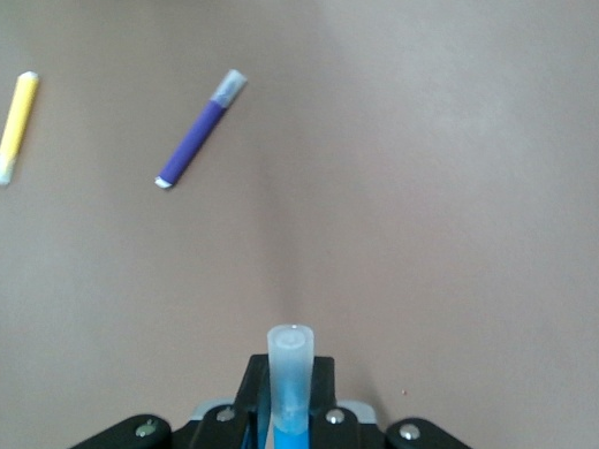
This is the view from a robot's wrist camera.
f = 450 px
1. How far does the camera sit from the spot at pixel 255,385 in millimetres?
139 millimetres
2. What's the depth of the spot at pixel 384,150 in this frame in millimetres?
369 millimetres
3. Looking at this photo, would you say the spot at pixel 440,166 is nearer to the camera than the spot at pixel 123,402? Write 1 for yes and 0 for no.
1
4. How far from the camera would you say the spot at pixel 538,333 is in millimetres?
310 millimetres
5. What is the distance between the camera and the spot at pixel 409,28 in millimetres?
373 millimetres
